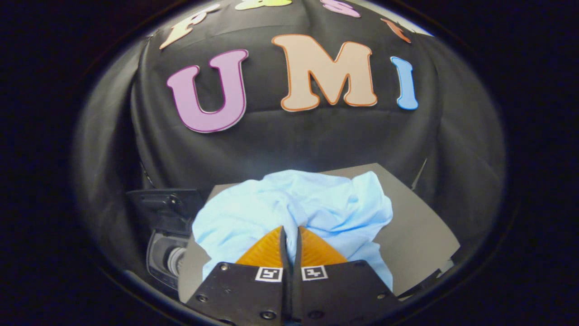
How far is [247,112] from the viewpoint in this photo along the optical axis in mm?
387

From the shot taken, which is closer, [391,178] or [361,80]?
[391,178]

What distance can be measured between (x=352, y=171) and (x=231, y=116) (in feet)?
1.215

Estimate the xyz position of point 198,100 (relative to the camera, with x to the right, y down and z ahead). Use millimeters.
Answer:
(-295, -242, 341)

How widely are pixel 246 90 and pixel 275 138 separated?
191mm

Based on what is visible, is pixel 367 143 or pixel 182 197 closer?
pixel 182 197

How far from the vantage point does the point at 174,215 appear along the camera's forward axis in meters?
0.295

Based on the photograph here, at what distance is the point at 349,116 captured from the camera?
0.425m

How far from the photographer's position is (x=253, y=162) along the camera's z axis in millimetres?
494

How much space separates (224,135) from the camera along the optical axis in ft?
1.405

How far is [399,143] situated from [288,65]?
539 millimetres

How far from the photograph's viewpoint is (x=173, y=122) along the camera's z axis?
373 mm

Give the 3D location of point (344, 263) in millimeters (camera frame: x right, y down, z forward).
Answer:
(30, 64, 66)

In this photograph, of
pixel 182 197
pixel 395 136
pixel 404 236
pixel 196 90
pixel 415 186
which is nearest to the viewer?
pixel 404 236

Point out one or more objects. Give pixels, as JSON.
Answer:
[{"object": "light blue garment", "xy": [293, 206]}, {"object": "grey table", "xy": [416, 226]}, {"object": "washing machine", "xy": [167, 253]}]

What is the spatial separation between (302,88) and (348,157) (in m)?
0.318

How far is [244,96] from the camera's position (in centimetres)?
35.0

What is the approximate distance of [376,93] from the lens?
0.382m
